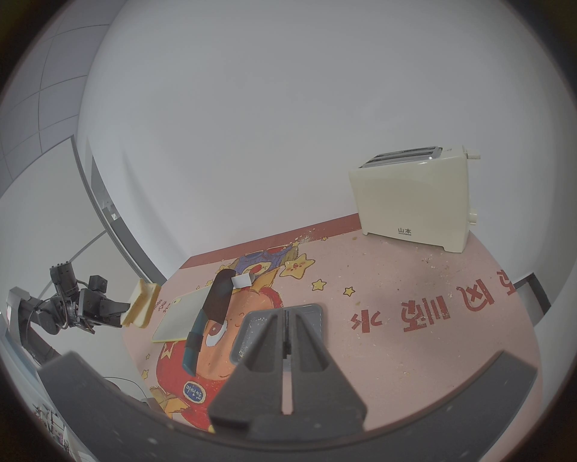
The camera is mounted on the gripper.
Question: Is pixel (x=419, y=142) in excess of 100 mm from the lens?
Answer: Yes

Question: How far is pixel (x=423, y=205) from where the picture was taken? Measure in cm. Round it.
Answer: Depth: 20 cm.

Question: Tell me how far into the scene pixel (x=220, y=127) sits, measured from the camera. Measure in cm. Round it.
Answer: I'd estimate 43 cm.

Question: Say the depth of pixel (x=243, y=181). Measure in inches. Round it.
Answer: Estimated at 20 in.

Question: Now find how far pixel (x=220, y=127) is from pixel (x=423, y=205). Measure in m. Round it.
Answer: I get 0.59 m.

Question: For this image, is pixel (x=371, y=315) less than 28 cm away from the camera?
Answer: Yes

